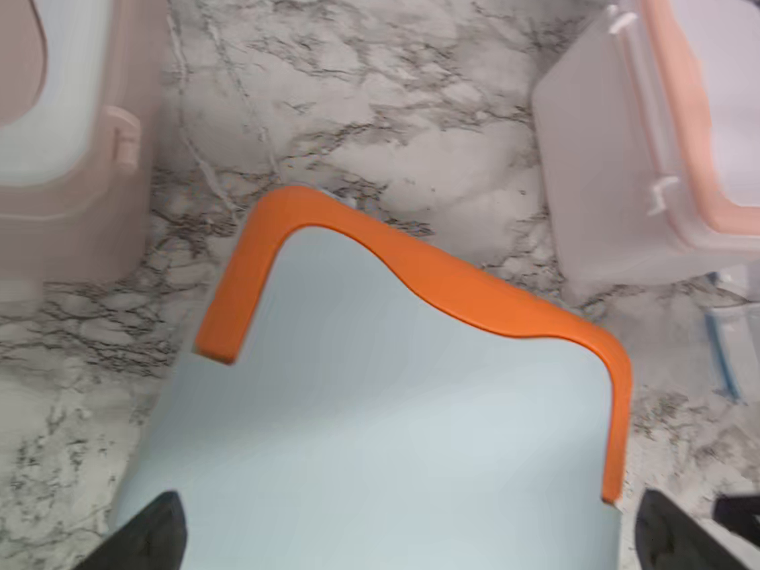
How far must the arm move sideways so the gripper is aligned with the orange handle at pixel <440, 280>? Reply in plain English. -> That's 1.9 cm to the right.
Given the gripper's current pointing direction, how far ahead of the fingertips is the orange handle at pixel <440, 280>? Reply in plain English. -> 12.4 cm along the approach axis.
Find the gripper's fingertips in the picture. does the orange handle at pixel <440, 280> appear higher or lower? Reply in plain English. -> In the picture, the orange handle at pixel <440, 280> appears higher than the gripper's fingertips.
